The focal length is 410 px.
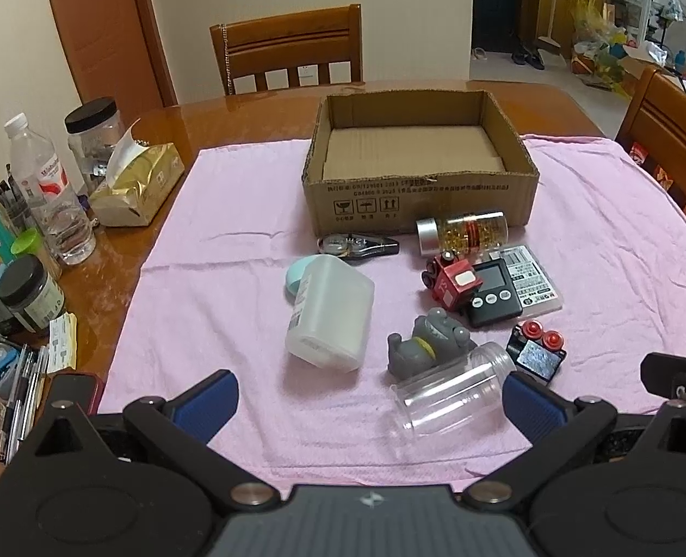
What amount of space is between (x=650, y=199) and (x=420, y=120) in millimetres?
370

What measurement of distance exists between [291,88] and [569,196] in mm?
582

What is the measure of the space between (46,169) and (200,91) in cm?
208.1

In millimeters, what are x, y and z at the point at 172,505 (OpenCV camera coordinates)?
(-28, 36, 54)

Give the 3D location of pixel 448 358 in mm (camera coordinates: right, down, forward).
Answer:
(82, 63, 306)

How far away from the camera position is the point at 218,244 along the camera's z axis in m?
0.462

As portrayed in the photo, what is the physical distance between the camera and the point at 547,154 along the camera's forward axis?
20.92 inches

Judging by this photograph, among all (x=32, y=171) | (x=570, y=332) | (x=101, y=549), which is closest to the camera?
(x=101, y=549)

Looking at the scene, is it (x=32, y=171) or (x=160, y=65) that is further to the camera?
(x=160, y=65)

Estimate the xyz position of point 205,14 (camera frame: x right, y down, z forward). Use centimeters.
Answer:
(-77.7, -143.7, 178.5)

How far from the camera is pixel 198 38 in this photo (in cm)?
189.2

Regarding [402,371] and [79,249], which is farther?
[79,249]

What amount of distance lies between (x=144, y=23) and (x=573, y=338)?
7.876ft

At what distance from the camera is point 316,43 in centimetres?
89.5

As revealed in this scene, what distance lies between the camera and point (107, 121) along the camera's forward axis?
50.9 cm

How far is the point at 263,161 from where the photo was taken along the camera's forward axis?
1.889 ft

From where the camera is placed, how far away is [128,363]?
36.0cm

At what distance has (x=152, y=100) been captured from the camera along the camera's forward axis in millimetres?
1963

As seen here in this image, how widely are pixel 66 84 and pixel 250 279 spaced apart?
1.452m

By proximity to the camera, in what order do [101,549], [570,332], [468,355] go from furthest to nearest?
1. [570,332]
2. [468,355]
3. [101,549]

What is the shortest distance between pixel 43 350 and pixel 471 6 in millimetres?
2314

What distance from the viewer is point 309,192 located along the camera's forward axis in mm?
404
